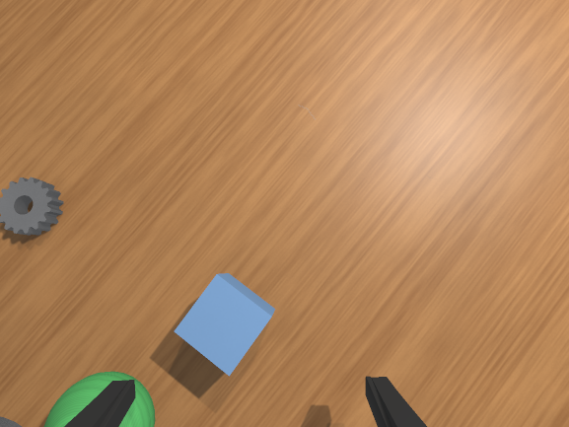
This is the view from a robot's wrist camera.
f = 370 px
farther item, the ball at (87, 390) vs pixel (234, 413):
pixel (234, 413)
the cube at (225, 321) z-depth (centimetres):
15
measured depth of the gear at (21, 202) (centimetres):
19
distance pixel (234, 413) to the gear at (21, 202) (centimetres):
15
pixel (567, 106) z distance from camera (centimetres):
19
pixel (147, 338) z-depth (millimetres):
181
